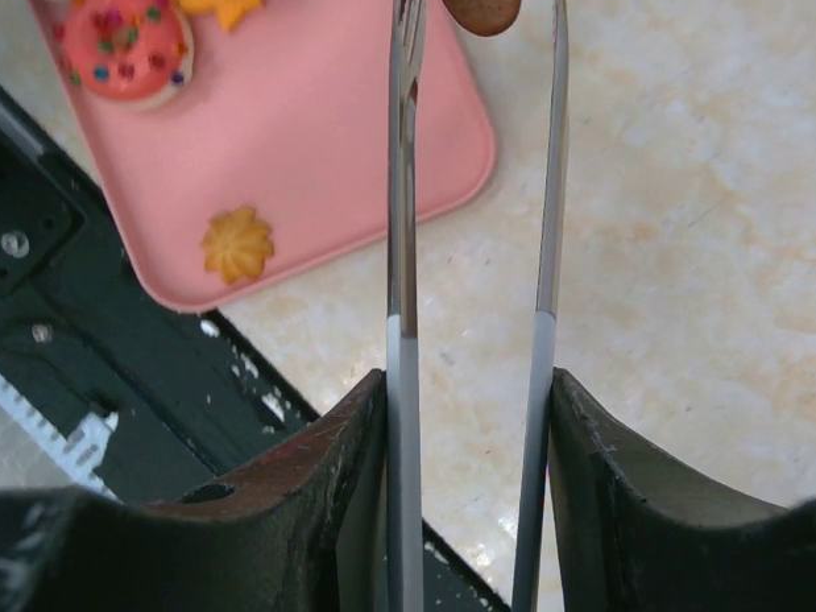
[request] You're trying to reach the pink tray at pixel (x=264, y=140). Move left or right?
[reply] left
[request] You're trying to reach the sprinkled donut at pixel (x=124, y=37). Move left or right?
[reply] left
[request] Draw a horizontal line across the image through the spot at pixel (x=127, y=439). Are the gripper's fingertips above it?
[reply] yes
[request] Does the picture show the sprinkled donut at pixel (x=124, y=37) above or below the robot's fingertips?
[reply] above
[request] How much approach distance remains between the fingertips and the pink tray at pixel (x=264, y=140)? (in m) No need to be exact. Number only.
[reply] 0.20
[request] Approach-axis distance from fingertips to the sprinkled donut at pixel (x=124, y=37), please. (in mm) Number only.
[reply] 224
